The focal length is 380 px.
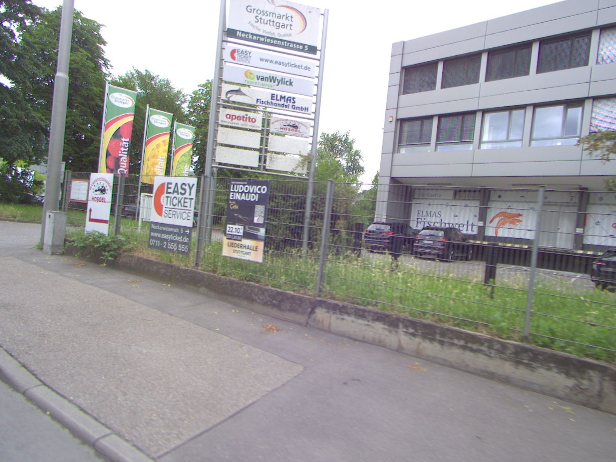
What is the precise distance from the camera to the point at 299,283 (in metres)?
5.61

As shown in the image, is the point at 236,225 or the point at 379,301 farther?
the point at 236,225

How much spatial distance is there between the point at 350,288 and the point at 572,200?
20.1m

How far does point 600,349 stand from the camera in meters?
3.75

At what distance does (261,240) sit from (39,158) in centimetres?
3761

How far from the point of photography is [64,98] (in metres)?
9.09

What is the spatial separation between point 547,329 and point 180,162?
1166 inches

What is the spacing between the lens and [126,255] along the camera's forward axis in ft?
23.7

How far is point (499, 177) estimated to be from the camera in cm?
1964

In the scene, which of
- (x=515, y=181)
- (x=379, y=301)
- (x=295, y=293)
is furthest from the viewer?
(x=515, y=181)

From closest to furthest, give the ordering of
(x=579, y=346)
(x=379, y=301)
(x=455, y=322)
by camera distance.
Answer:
(x=579, y=346), (x=455, y=322), (x=379, y=301)

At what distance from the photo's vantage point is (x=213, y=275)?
6.06 metres

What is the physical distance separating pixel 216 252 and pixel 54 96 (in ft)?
17.9

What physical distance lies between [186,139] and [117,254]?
2466cm

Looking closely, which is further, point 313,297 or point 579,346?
point 313,297

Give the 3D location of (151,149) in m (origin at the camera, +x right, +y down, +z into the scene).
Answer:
(-10.62, -5.31, 26.44)

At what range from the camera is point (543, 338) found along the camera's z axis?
12.3 ft

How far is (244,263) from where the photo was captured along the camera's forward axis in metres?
6.09

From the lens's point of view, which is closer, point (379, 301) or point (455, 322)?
point (455, 322)

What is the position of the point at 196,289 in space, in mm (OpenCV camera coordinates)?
(-1805, 917, 6207)

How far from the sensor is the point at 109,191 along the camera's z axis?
8.13 meters

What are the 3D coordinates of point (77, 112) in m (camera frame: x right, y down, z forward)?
(-21.53, -10.65, 36.82)

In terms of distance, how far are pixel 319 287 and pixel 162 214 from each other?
3.59 meters
